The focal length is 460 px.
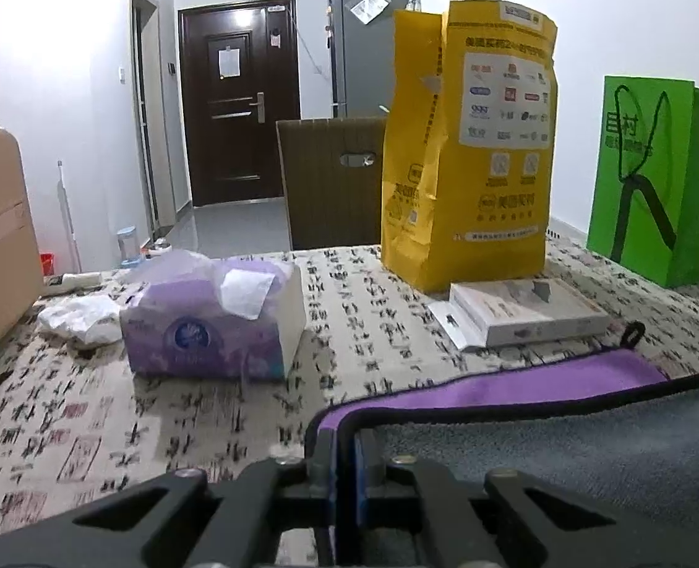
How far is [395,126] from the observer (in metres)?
0.49

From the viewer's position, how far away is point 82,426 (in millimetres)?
279

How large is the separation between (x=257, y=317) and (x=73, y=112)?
256.1 centimetres

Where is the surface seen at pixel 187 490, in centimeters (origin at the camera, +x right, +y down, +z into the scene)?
(-3.1, 3.9, 7.9)

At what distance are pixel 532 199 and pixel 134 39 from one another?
3480mm

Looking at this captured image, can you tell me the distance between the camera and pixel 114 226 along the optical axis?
8.332 ft

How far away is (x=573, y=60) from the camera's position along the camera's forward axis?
119.2 cm

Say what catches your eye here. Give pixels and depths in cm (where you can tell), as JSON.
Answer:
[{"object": "white flat box", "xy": [527, 313], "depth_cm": 37.8}, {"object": "towel", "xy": [626, 459]}, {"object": "yellow paper bag", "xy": [472, 161], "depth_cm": 41.7}, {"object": "green bag", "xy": [652, 179], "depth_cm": 49.0}, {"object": "purple tissue pack", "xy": [213, 322], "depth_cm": 31.4}]

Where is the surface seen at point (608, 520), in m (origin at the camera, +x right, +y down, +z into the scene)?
(0.046, 0.040, 0.064)

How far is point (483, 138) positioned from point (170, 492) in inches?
15.97

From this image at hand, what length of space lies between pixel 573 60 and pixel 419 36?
3.544 ft

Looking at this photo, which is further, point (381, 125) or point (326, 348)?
point (381, 125)

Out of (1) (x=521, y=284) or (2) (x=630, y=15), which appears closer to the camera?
(1) (x=521, y=284)

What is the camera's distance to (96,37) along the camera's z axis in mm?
2142

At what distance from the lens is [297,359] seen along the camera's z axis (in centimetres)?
36.4

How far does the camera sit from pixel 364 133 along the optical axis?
3.677 feet

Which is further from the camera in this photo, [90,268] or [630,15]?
[90,268]

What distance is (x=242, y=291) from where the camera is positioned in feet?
1.05
